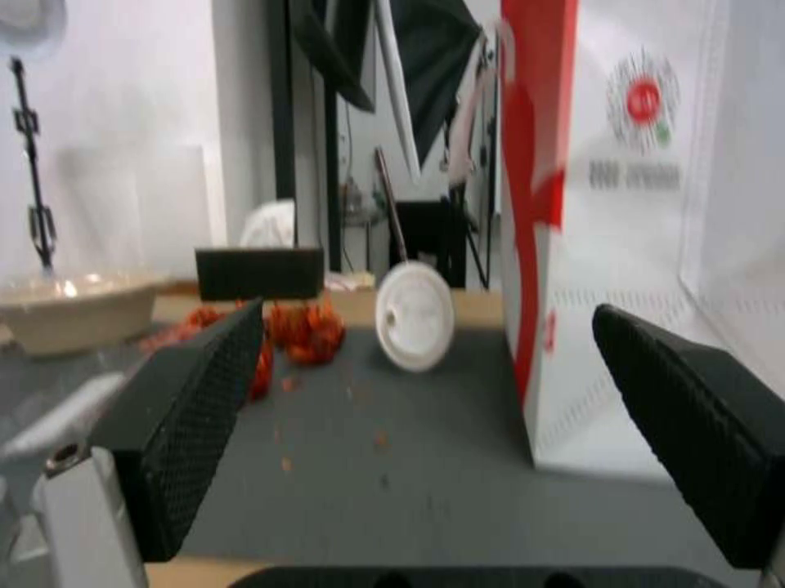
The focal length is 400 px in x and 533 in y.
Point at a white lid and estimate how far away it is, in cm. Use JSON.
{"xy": [415, 315], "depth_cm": 44.5}
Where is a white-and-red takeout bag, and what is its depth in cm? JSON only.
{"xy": [644, 144], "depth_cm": 24.2}
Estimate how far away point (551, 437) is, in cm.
27.4
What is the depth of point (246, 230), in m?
0.809
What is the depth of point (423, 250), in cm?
284.1
